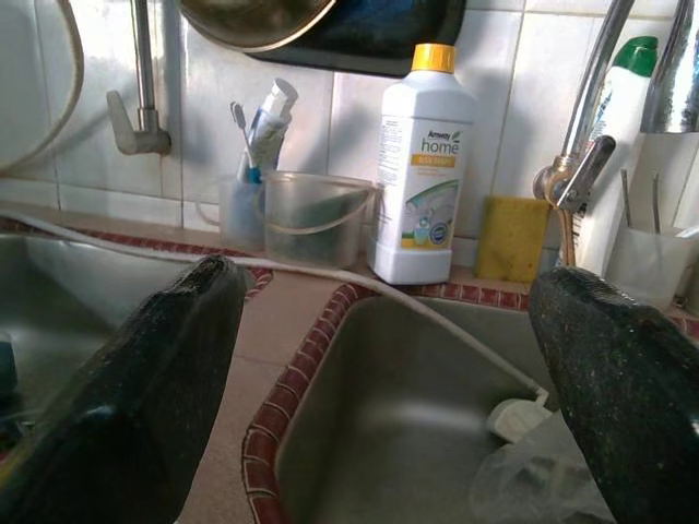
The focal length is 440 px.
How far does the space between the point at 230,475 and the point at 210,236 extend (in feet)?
1.299

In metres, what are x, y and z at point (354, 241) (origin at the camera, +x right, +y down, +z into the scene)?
(0.004, -0.015, 0.445)

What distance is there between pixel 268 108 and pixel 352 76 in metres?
0.114

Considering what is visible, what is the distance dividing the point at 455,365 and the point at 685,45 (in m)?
0.321

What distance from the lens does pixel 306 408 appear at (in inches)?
10.92

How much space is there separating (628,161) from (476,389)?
0.266m

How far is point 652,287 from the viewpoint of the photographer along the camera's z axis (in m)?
0.436

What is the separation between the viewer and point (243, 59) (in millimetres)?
510

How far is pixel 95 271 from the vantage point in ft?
1.700

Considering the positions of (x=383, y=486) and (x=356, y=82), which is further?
(x=356, y=82)

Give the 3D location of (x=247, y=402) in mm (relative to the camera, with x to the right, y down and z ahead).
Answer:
(-58, 83, 248)

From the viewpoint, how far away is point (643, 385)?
2.48 inches

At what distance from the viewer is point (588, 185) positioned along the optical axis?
399 millimetres

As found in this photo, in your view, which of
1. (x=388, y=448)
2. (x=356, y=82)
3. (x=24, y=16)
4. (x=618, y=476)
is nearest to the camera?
(x=618, y=476)

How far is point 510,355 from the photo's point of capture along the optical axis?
451 mm

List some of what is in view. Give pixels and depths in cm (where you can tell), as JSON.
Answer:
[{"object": "toothbrush cup", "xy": [244, 201], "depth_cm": 48.7}, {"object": "clear pail", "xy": [311, 218]}, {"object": "white detergent bottle", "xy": [419, 164], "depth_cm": 40.8}]

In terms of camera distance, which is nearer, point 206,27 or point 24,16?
point 206,27

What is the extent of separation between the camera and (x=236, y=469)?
0.201 metres
